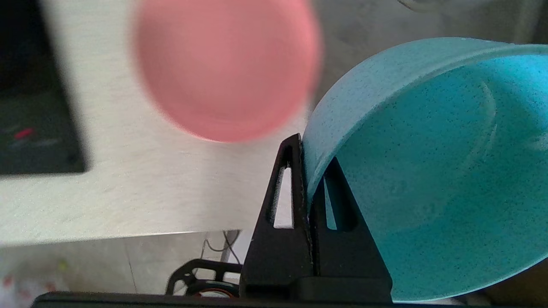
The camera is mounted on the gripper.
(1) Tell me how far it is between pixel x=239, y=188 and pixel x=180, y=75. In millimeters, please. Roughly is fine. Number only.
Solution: 167
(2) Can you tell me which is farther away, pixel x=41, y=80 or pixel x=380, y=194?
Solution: pixel x=41, y=80
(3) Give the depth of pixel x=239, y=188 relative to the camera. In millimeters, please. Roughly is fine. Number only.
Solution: 391
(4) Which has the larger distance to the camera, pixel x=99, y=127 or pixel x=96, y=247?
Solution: pixel x=96, y=247
